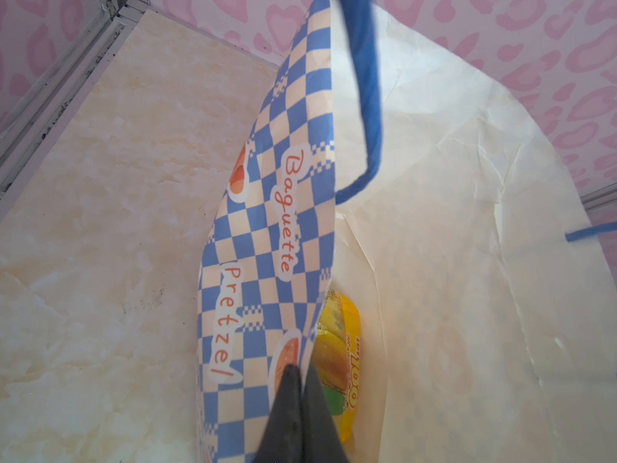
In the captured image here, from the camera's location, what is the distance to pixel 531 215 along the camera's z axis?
18.4cm

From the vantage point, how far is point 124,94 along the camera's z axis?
14.12 inches

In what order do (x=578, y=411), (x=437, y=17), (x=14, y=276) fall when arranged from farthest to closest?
(x=437, y=17) → (x=14, y=276) → (x=578, y=411)

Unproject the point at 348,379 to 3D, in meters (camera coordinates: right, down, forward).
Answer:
(0.043, 0.147, 0.279)

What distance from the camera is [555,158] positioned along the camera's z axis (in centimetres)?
18.1

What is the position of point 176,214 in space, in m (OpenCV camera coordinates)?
(-0.171, -0.021, 0.328)

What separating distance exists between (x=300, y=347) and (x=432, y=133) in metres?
0.17

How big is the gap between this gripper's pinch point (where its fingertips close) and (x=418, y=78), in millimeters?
164

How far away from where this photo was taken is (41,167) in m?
0.29

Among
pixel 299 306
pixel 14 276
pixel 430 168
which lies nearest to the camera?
pixel 299 306

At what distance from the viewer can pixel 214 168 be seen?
14.63 inches

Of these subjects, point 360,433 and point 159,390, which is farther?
point 360,433

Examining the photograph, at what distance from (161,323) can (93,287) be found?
3.11 inches

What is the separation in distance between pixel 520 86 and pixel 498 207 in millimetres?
485

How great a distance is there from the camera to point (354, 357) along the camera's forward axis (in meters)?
0.30

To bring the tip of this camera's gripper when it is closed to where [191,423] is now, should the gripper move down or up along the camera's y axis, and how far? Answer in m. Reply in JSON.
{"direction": "down", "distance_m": 0.133}

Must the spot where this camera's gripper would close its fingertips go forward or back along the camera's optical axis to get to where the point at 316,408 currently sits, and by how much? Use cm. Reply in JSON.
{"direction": "back", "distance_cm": 2.3}

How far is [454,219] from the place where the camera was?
0.23 m

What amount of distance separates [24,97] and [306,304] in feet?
1.68

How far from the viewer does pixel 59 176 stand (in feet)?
0.96

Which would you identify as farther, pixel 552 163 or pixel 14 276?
pixel 14 276

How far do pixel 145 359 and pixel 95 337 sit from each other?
5.3cm

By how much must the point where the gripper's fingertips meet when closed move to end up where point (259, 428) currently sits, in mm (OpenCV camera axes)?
(-16, 28, 16)

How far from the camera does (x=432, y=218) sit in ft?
0.81

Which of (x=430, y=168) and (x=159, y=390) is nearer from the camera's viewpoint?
(x=430, y=168)

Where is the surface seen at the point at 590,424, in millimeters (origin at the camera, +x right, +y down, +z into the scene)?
(154, 98, 148)

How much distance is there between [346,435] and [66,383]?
27.7cm
